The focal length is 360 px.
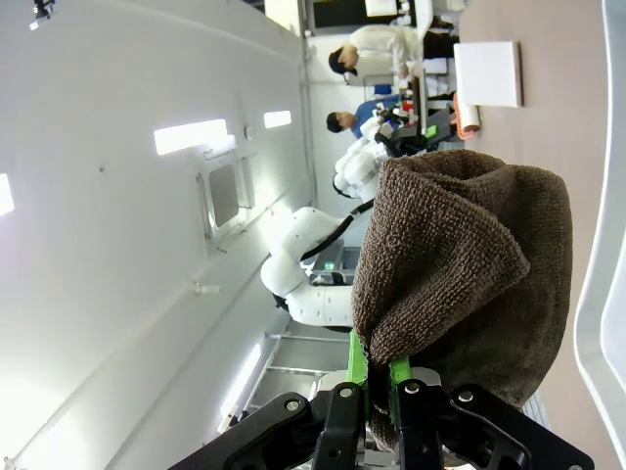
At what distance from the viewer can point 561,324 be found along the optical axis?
4.77 inches

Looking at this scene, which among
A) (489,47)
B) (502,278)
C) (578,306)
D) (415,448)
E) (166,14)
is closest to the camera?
(415,448)

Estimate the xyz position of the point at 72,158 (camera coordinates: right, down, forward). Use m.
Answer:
(-1.224, -0.457, 1.544)

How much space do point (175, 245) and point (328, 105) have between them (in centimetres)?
394.2

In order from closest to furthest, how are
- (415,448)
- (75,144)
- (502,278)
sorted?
(415,448) → (502,278) → (75,144)

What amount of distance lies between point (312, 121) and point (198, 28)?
311.7cm

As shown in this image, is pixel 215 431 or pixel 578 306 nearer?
pixel 578 306

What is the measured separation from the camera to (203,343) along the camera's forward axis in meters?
2.71

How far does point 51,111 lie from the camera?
4.480ft

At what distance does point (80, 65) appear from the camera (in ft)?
4.91

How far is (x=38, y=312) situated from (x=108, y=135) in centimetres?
106.2

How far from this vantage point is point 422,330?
10.8 centimetres

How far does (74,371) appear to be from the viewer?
4.935ft

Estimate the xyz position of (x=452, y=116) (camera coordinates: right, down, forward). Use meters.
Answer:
(0.349, -0.313, 0.776)

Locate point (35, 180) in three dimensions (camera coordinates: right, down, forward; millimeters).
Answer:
(-1288, -308, 1325)

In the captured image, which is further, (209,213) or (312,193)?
(312,193)

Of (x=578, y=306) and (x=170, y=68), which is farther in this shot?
(x=170, y=68)

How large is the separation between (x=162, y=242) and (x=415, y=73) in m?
2.00

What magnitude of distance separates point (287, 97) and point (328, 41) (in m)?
1.57

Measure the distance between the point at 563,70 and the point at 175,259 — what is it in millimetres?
2476

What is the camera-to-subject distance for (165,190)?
7.628 feet

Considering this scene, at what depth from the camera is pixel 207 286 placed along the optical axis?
105.75 inches

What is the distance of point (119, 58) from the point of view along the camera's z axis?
1777 mm
